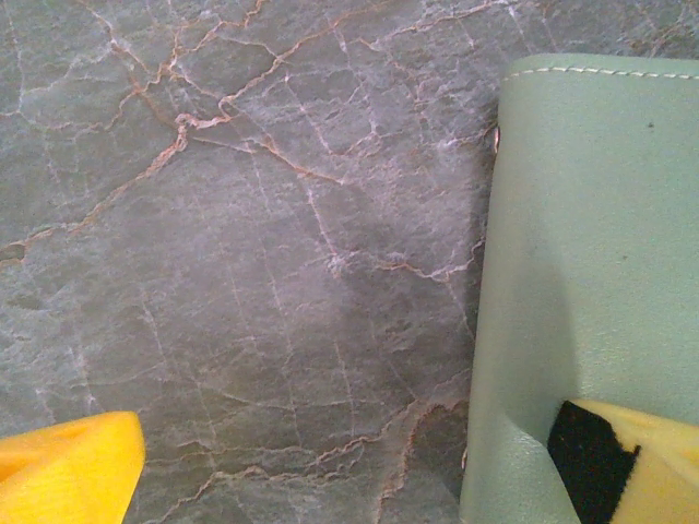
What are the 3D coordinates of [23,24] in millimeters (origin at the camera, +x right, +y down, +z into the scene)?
(-87, -65, 115)

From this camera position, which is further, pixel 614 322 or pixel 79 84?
pixel 79 84

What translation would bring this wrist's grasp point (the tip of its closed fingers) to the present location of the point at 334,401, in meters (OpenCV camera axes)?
(-0.004, 0.000, 0.013)

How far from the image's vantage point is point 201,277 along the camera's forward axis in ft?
0.361

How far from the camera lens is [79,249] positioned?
0.370 feet

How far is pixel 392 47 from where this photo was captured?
108 millimetres

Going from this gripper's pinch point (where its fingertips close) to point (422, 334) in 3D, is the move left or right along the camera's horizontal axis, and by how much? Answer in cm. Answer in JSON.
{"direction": "right", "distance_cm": 1.8}

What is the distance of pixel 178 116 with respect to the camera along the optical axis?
0.112 m

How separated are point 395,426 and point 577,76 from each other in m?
0.088

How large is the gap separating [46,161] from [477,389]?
0.125 metres

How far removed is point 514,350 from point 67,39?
13.9 centimetres

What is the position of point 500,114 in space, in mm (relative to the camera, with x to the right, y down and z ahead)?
(36, -35, 99)

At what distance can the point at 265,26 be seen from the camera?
11.0cm

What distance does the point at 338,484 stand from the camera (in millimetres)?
106

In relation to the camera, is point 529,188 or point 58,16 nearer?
point 529,188

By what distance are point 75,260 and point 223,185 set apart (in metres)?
0.044

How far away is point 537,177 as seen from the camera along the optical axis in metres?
0.091

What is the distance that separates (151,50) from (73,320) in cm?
7.4

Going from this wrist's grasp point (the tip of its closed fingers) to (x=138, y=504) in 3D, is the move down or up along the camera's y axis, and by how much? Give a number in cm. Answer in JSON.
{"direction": "down", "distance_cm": 2.8}

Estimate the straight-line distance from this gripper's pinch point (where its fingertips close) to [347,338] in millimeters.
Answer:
21

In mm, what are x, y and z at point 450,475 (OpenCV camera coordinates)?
(26, 52, 104)

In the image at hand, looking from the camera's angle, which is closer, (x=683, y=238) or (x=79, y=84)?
(x=683, y=238)

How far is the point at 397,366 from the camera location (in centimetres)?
10.6

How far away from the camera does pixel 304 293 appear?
0.108m

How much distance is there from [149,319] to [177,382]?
18mm
